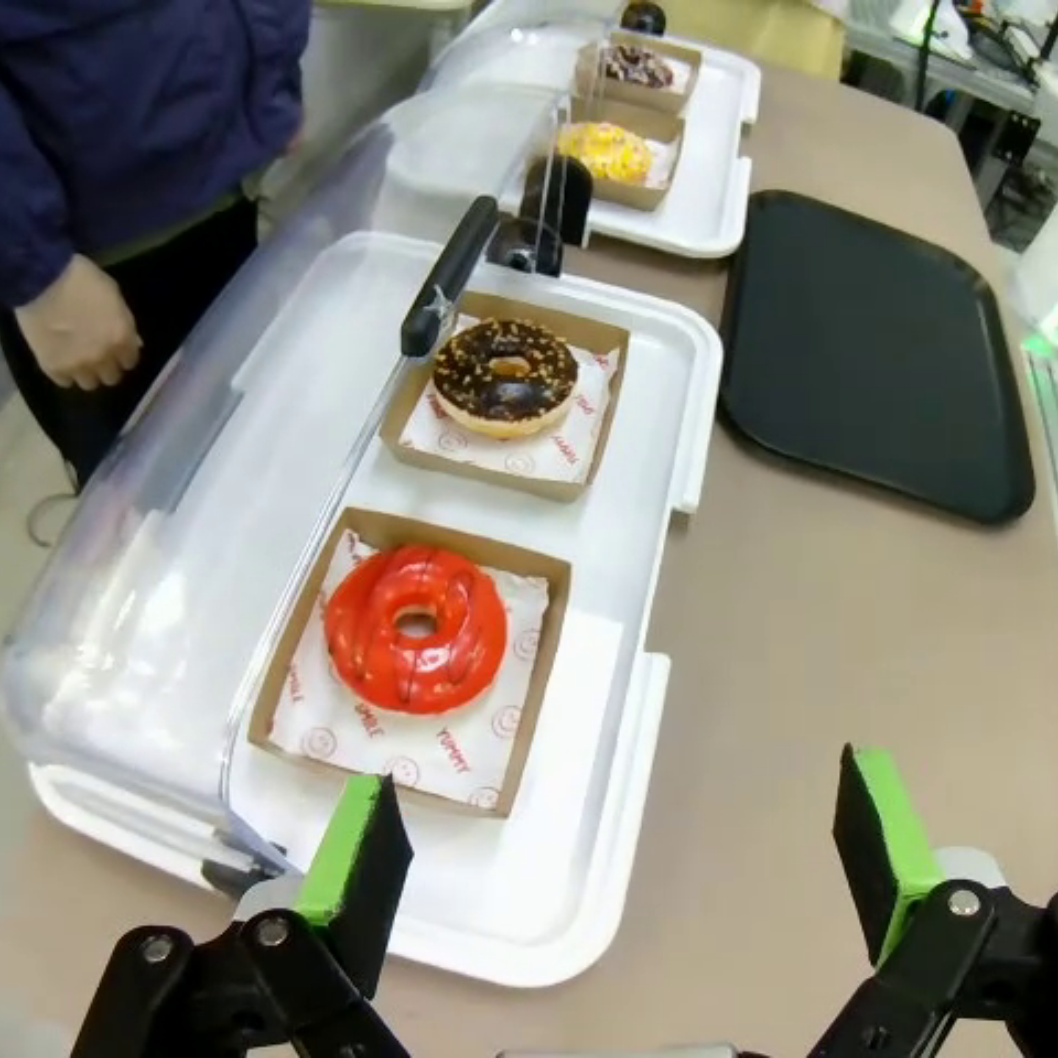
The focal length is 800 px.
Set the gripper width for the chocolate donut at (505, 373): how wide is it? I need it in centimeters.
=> Looks like 9.1cm.
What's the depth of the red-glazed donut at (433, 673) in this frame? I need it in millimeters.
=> The camera is 379mm from the red-glazed donut at (433, 673).
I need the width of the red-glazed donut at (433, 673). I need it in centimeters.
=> I'd put it at 9.1cm.
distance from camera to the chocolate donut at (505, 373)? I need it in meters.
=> I'd say 0.498m.
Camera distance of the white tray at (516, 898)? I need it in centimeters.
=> Estimated at 35.4cm.
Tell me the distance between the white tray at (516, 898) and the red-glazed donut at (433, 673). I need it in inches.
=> roughly 4.6in
